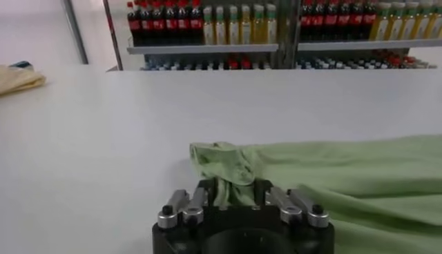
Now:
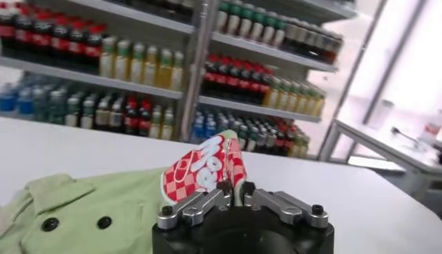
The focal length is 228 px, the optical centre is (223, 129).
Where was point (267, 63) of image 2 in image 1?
out of view
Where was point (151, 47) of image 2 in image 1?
[243, 6]
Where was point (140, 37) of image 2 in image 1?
[229, 1]
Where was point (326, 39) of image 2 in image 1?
out of view
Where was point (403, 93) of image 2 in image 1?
out of view
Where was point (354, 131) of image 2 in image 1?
out of view
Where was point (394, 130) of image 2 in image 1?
out of view
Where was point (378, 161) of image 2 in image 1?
out of view
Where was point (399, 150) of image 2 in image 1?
out of view
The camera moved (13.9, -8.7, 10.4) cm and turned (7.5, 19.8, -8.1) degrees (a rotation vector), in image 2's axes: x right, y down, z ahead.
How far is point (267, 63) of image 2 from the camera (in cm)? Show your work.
Match in image 1: out of view, so can't triangulate
Depth by eye: about 167.1 cm
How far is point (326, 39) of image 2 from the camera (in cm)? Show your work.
Match in image 1: out of view, so can't triangulate
Depth by eye: about 142.0 cm
